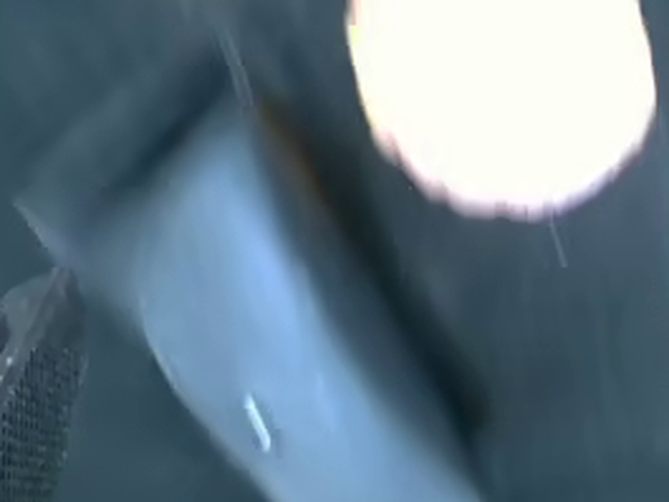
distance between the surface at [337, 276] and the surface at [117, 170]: 0.07 m
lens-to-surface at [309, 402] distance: 0.23 m
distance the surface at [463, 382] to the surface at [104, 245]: 0.14 m
